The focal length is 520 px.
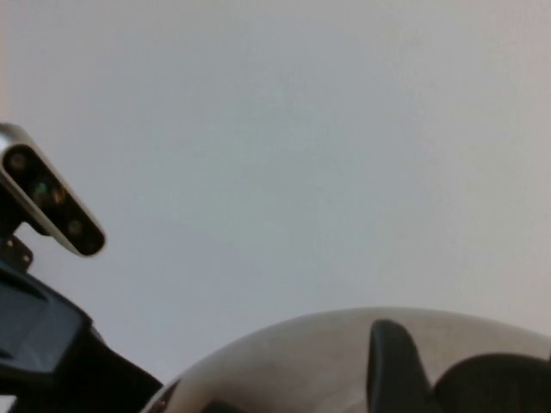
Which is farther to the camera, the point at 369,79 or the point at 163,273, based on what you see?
the point at 163,273

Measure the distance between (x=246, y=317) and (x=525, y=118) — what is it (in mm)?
407

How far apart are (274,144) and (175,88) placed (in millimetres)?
138

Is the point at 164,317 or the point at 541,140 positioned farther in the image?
the point at 164,317

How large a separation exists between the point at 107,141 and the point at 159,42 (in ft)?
0.471

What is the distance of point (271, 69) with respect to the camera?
57.0cm

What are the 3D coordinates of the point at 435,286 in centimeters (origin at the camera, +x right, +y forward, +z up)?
(15.3, 48.5, -6.2)

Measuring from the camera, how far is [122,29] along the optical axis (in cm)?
60.3

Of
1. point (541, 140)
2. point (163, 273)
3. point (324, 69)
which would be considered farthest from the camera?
point (163, 273)

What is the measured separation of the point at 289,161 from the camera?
584mm

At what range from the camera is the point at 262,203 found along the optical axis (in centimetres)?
62.3

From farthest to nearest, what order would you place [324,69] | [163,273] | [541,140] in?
[163,273]
[324,69]
[541,140]

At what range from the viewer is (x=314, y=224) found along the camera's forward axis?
0.577m

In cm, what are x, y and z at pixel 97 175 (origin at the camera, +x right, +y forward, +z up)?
(-22.4, 67.2, 5.9)

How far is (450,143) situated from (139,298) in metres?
0.454

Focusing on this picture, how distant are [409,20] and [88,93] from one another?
391 mm

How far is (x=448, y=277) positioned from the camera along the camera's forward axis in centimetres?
47.4

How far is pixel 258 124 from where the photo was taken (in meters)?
0.599

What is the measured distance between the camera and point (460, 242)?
0.459 metres

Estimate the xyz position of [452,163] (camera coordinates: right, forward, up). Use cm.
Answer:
(15.8, 45.2, 5.0)

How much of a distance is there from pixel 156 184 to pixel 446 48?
376 millimetres

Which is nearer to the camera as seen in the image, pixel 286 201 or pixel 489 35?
pixel 489 35

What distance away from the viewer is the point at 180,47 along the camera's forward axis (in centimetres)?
59.6
